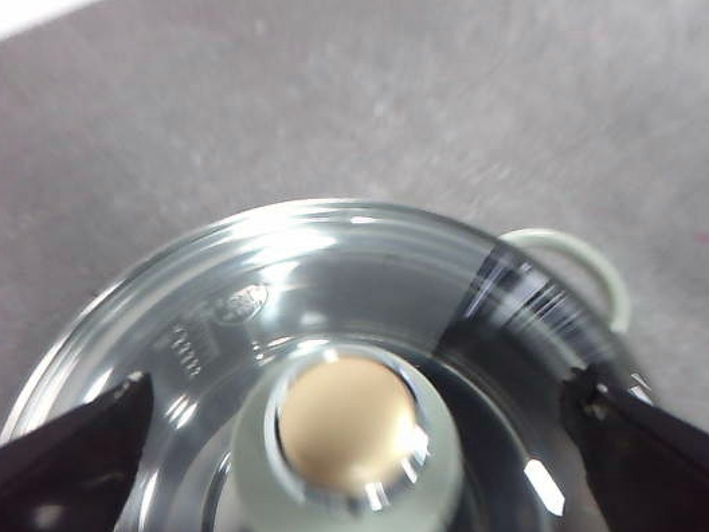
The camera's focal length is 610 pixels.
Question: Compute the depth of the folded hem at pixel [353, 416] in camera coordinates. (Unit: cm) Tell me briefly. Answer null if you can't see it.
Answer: null

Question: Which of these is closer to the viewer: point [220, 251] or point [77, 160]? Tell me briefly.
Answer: Point [220, 251].

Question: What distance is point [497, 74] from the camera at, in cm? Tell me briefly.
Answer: The camera is 54.7 cm from point [497, 74].

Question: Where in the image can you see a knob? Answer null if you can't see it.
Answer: [351, 461]

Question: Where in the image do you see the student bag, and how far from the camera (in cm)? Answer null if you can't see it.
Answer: null

